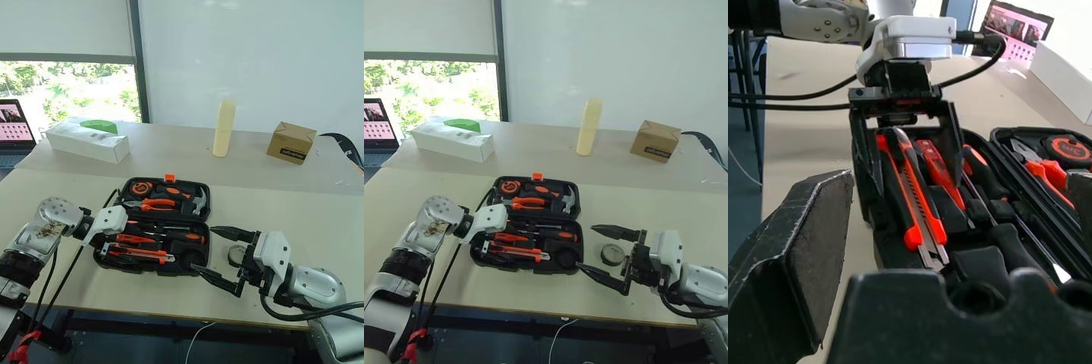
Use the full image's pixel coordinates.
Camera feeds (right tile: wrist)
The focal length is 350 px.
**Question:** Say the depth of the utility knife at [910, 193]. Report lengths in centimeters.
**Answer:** approximately 26.4 centimeters

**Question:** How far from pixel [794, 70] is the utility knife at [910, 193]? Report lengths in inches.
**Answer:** approximately 12.6 inches

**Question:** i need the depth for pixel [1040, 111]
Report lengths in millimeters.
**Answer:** approximately 529 millimeters

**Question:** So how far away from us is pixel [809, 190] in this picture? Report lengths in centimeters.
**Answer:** approximately 7.7 centimeters

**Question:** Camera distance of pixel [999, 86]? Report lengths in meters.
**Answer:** approximately 0.597 meters

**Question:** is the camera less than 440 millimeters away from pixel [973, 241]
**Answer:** yes

